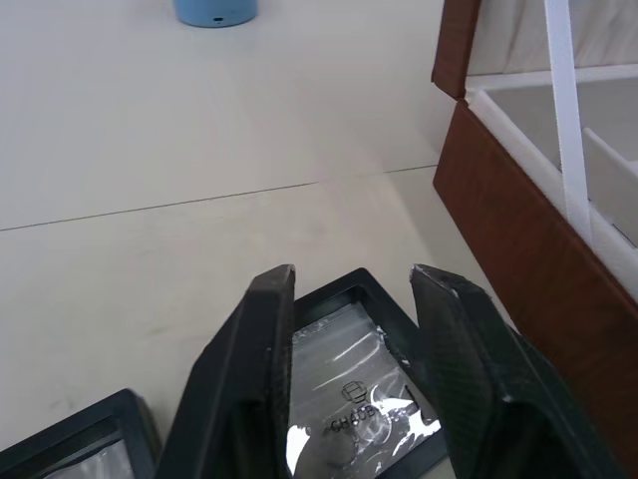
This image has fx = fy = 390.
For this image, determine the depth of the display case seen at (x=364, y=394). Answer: Around 139 mm.
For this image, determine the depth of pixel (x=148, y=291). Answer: Around 170 mm.
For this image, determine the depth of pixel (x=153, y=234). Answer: Around 193 mm.
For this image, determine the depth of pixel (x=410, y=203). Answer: Around 210 mm.
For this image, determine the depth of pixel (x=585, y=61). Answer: Around 165 mm.
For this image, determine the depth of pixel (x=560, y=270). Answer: Around 136 mm.
